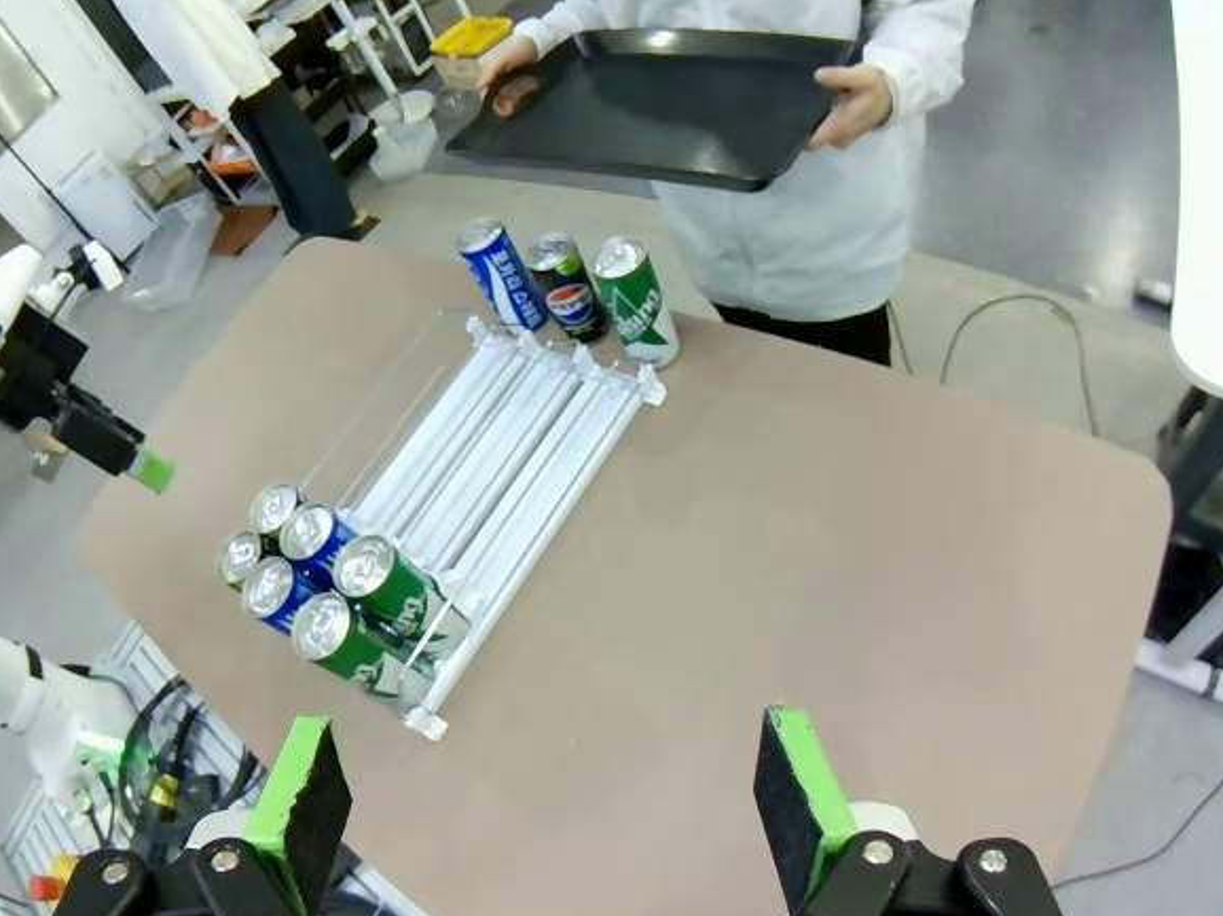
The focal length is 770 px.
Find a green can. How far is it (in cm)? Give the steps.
Position in the image: (371, 572)
Opposite edges: (378, 620), (422, 571)
Size in the image = sqrt((422 - 378)^2 + (620 - 571)^2) = 66 px
Physical size: about 5.0 cm
Depth = focal length * physical size / size in the image = 770 * 5.0 / 66 = 58.3 cm
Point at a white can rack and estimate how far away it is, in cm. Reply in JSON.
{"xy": [508, 419], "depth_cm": 75.9}
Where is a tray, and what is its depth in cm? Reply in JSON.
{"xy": [720, 108], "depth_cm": 60.2}
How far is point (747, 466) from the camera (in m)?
0.644
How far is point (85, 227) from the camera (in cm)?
321.8
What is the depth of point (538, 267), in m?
0.701
